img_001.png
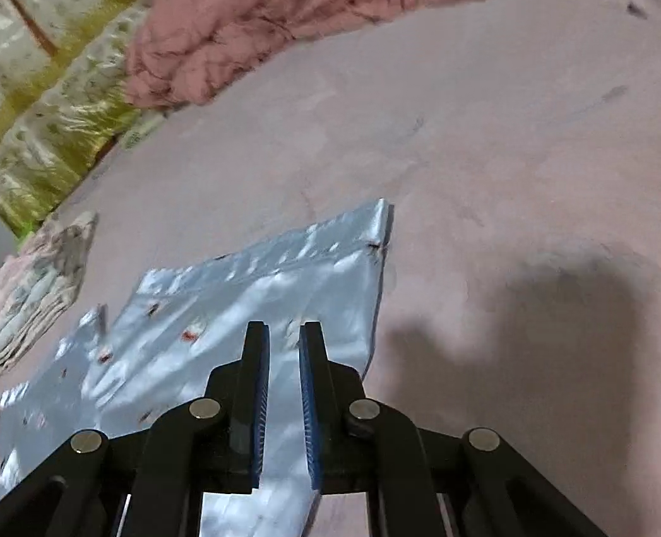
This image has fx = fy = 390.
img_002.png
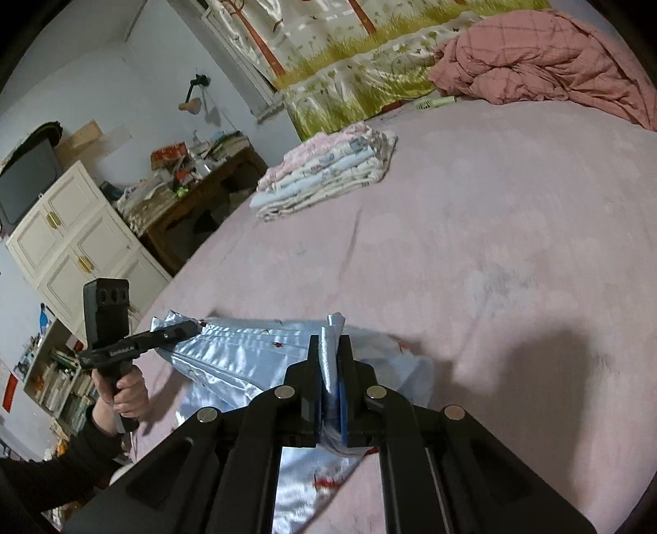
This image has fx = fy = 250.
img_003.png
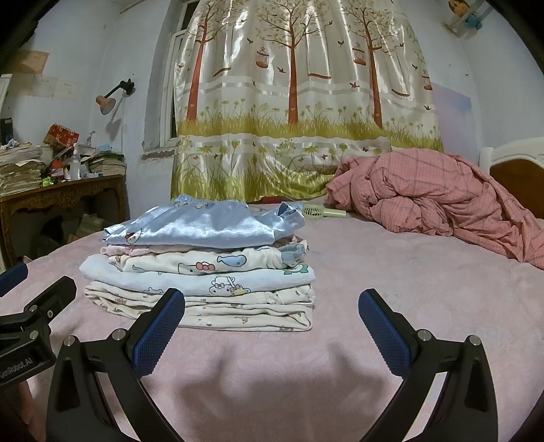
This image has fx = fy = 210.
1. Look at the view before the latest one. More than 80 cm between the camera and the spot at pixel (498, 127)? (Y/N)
N
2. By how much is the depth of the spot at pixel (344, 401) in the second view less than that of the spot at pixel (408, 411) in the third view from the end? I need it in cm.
11.4 cm
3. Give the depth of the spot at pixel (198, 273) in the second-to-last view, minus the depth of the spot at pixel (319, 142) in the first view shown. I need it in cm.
22.9 cm
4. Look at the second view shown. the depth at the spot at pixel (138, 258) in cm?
around 109.0 cm
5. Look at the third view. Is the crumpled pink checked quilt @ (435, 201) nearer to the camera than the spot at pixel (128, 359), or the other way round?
the spot at pixel (128, 359)
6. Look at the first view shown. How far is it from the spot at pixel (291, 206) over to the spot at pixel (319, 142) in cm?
around 9.2 cm
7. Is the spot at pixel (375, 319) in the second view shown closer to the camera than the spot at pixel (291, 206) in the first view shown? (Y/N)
Y
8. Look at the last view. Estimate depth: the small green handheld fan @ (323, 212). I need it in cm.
around 75.6 cm
